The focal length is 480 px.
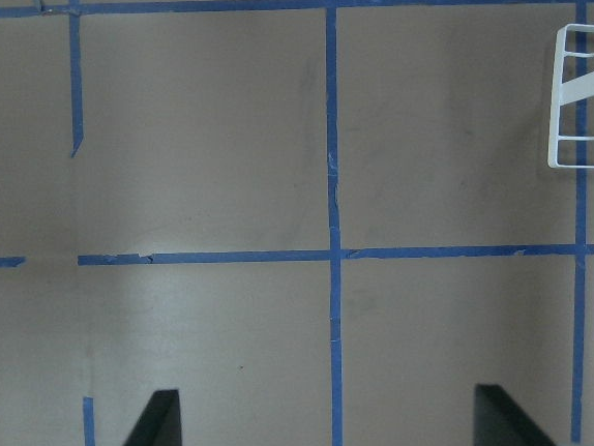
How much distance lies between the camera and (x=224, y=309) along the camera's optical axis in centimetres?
47.2

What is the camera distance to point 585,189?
0.470 metres

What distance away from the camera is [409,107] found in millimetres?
462

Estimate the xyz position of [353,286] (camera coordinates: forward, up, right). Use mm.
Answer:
(473, -62, 55)

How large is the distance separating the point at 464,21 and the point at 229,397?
0.430 meters

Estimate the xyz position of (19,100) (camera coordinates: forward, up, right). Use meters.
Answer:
(0.455, 0.117, -0.267)

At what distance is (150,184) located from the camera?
463mm

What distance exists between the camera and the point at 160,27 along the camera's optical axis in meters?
0.453

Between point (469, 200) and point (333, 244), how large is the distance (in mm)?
138

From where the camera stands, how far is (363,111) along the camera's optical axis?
1.515 ft

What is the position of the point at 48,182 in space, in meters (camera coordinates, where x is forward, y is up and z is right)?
(0.461, 0.039, -0.241)

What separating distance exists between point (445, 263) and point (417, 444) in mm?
186

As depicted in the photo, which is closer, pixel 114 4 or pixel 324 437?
pixel 114 4

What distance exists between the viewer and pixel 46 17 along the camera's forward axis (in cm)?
45.0

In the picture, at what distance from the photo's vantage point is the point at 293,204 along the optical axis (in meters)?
0.467

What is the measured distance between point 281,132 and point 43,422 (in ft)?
1.232

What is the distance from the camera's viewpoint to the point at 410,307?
475 mm

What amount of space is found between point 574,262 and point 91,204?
1.560 feet

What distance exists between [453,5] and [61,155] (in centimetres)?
40.0
